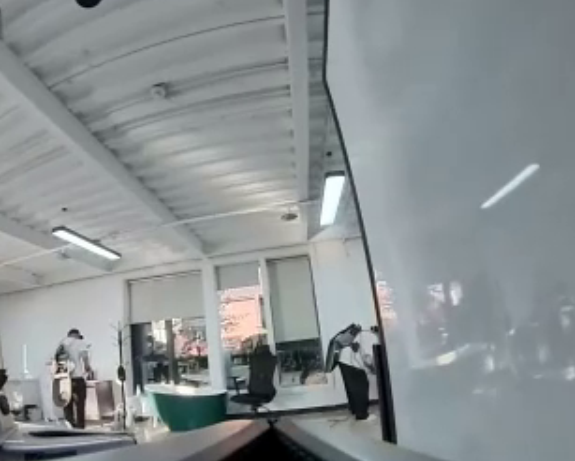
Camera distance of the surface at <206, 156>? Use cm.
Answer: 251.7 cm
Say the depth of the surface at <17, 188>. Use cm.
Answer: 218.8 cm
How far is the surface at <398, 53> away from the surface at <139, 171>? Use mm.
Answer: 2727 mm
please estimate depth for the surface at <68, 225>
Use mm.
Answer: 3020 mm
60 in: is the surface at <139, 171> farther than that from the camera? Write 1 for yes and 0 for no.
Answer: 1
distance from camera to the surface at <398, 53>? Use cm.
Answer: 26.8 cm
